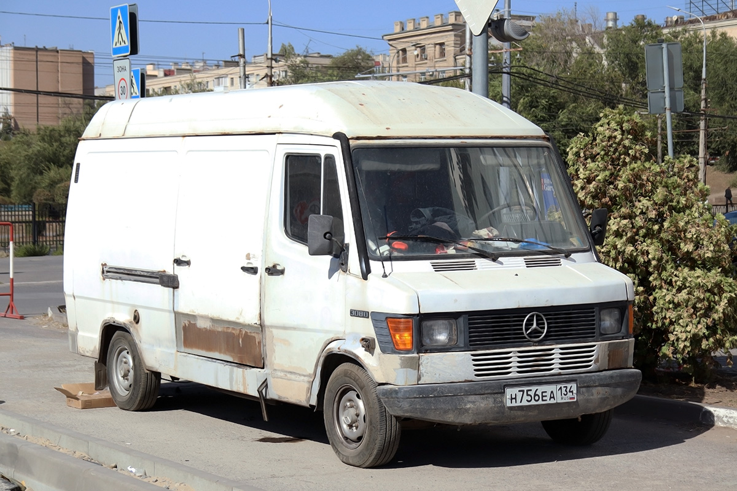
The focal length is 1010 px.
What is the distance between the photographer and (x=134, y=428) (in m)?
8.02

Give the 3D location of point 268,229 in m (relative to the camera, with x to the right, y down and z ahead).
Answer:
(-0.71, -0.12, 7.14)

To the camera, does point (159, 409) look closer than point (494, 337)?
No

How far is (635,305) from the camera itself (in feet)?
28.8

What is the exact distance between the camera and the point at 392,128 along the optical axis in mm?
6840

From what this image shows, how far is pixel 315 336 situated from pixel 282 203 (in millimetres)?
993

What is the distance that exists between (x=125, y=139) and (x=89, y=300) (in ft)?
5.00

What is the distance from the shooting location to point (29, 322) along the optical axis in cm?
1593

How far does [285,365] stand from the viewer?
7.01 meters

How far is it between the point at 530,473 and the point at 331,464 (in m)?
1.29

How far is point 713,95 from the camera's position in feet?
229

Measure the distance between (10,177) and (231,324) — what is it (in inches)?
2385

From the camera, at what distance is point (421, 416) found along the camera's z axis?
6.07 meters

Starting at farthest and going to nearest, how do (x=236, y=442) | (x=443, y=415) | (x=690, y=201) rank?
(x=690, y=201)
(x=236, y=442)
(x=443, y=415)

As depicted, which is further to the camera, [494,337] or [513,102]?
[513,102]

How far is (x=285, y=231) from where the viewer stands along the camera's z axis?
23.1 ft

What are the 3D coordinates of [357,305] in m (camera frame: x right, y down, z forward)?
(-0.07, 0.38, 6.38)

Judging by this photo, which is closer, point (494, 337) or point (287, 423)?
point (494, 337)

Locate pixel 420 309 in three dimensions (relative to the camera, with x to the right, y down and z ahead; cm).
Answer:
(31, 38, 602)

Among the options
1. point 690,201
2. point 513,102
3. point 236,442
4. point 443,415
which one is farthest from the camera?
point 513,102

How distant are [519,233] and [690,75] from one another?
234 feet

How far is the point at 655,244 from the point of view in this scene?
8703mm

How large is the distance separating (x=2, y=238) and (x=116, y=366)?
30.4 m
